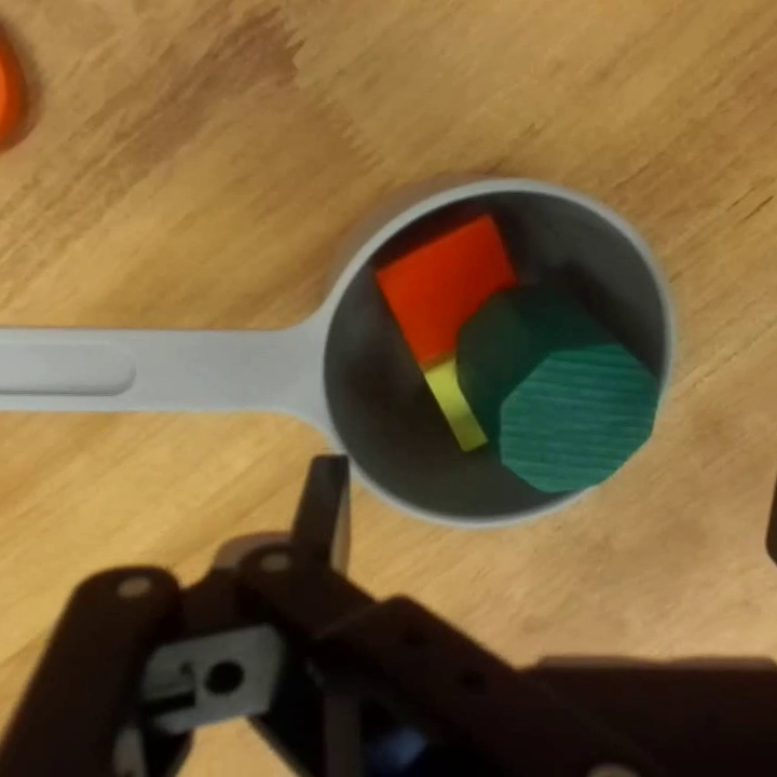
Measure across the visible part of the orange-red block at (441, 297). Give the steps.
True size ≈ 3.2 cm
Edge pixels: (396, 321), (510, 262)
Size in the image = √((510 - 396)² + (321 - 262)²) = 128 px
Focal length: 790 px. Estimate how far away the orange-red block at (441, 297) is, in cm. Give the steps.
Depth = focal length · true size / size in the image = 790 · 3.2 / 128 = 19.8 cm
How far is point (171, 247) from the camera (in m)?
0.217
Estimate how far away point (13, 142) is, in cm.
20.1
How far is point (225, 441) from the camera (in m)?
0.241
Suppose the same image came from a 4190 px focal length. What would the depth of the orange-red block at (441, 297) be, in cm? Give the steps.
Depth = focal length · true size / size in the image = 4190 · 3.2 / 128 = 104.8 cm
